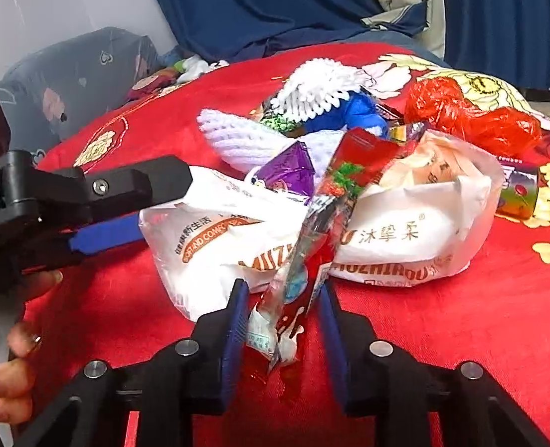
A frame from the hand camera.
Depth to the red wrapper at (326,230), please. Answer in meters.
Roughly 0.105 meters.

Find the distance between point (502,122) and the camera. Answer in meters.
Looks like 0.156 meters.

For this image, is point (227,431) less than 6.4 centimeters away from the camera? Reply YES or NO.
NO.

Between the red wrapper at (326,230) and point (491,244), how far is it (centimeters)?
Around 10.4 centimeters, point to point.

